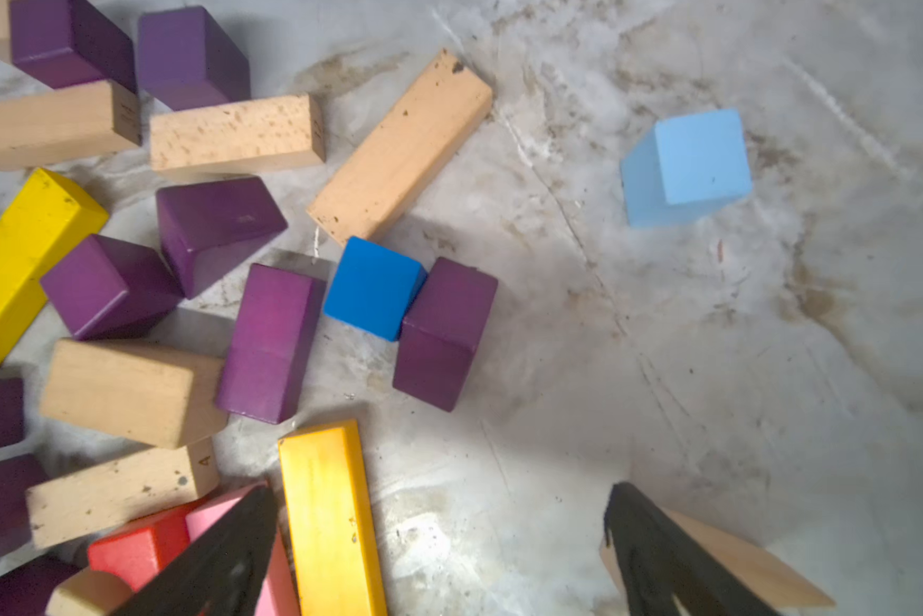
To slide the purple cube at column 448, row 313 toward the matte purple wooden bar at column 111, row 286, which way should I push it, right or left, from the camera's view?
left
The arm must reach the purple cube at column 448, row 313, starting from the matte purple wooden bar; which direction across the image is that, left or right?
right
